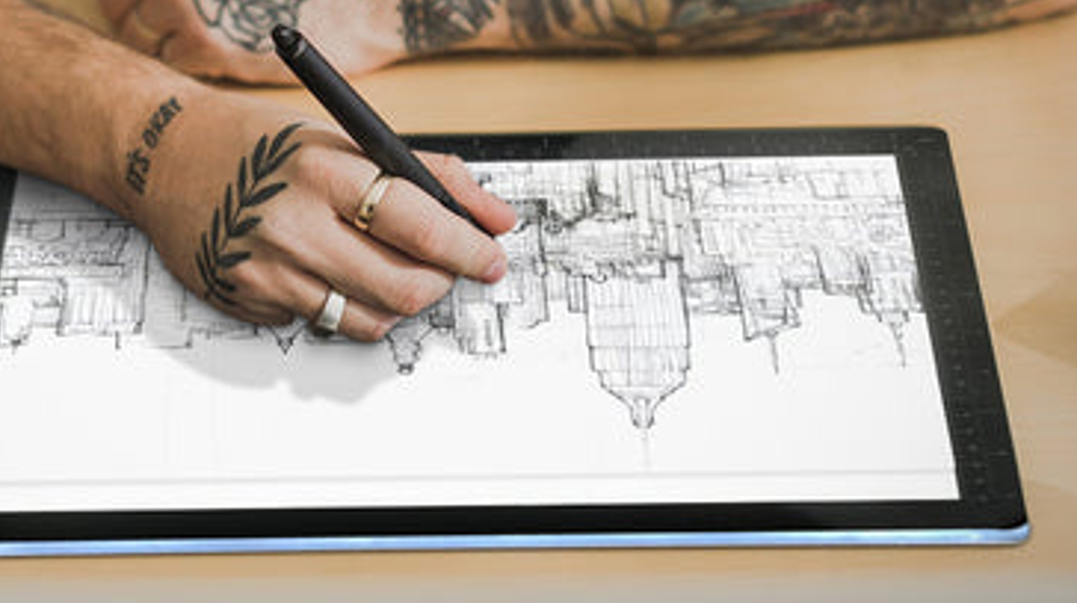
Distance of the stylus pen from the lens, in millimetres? 1002 mm.
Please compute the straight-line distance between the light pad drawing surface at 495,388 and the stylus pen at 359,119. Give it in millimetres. 111 mm.
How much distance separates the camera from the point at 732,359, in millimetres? 997 mm.
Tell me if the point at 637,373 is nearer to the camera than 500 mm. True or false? False.
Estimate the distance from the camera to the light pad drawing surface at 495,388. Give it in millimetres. 985 mm.
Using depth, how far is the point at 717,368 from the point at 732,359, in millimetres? 8 mm.
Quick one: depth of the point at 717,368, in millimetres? 993 mm.
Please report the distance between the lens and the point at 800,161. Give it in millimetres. 1079 mm.
